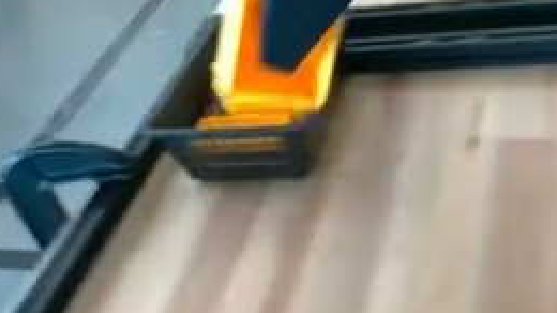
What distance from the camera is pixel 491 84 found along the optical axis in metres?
0.501

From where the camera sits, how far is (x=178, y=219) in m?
0.467

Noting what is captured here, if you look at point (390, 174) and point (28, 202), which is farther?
point (28, 202)

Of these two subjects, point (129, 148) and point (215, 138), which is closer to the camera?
point (215, 138)

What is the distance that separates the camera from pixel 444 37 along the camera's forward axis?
533 mm

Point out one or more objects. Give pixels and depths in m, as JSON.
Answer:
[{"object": "yellow tray", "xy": [253, 121], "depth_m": 0.475}]

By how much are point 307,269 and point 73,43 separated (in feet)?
9.548

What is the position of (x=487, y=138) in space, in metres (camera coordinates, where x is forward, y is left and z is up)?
(0.452, -0.138, 0.012)

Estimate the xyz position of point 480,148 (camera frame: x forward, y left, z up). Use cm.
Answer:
(44.6, -13.2, 0.5)

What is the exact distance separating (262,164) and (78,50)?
2.770 metres

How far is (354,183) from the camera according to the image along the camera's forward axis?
451mm

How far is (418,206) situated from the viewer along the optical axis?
1.366ft

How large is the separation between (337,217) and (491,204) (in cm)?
9.3

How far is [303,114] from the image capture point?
454mm

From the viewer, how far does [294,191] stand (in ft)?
1.506

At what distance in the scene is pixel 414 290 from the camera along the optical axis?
36.5 centimetres

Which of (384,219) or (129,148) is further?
(129,148)

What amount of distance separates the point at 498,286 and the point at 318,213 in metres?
0.127
